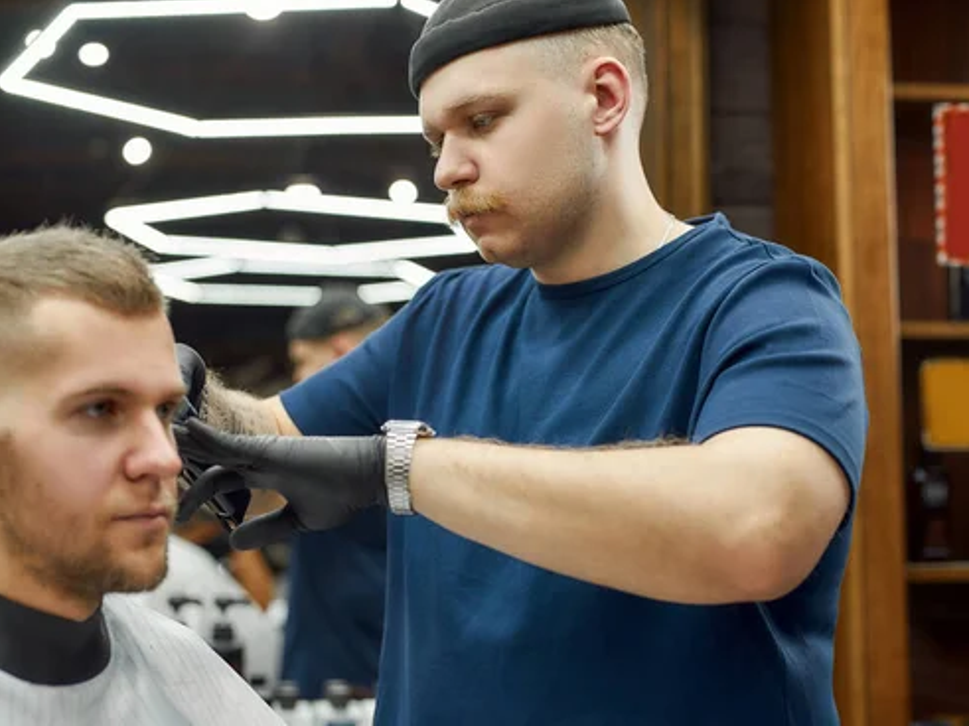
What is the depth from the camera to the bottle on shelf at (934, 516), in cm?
340.0
